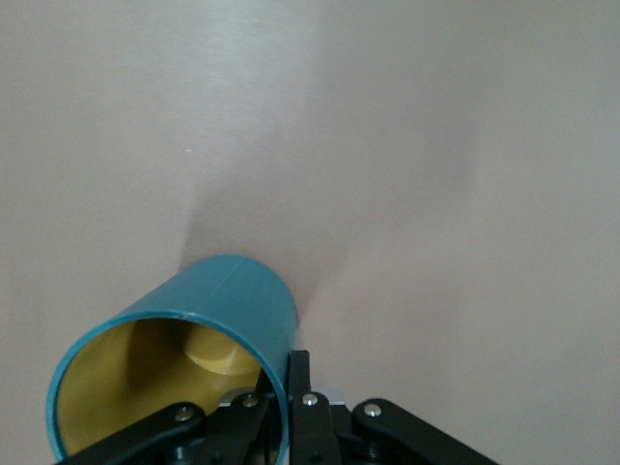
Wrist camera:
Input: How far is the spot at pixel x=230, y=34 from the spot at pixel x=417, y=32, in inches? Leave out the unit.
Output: 4.0
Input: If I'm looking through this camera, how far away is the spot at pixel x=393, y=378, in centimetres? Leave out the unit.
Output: 22.5
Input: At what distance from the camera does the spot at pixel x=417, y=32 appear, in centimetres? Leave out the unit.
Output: 20.4
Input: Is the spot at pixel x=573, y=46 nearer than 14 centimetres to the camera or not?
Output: No
